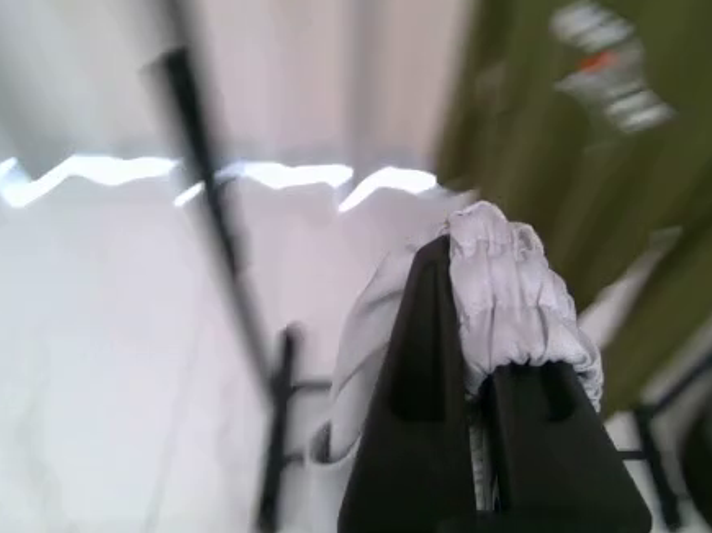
Depth to point (x=298, y=293), please. around 1228 millimeters
Tell me if point (x=372, y=177) is beyond 2100 millimeters from the camera. Yes or no? no
Straight-line distance, point (x=239, y=362) to point (x=298, y=293)? around 208 millimeters
Camera-wise, point (x=662, y=497) or point (x=130, y=311), which is closer? point (x=662, y=497)
